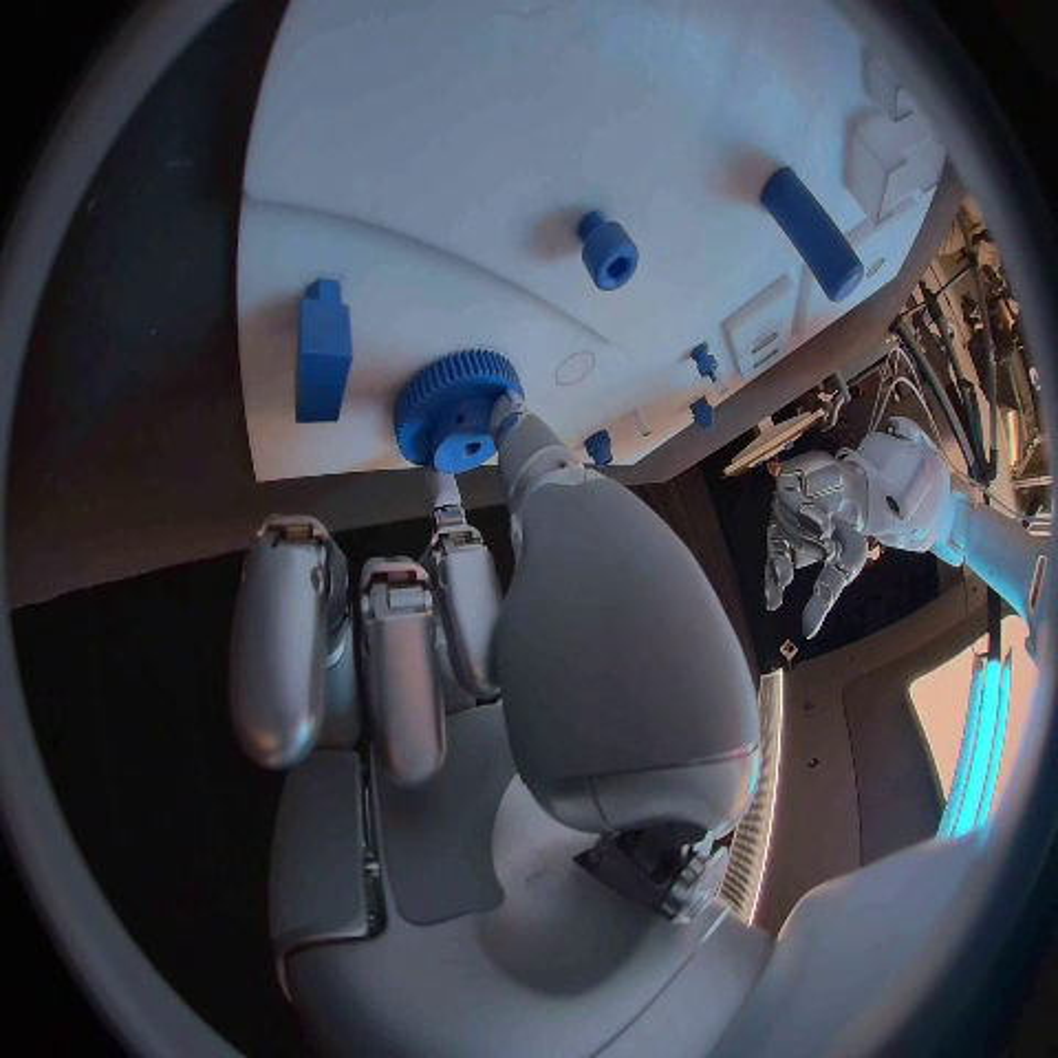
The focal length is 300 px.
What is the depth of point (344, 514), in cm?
18.9
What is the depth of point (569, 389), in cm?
16.0
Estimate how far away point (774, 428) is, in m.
1.159
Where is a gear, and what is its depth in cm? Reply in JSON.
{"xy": [459, 411], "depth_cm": 11.0}
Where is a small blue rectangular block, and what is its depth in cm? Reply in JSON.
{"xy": [325, 349], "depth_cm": 5.3}
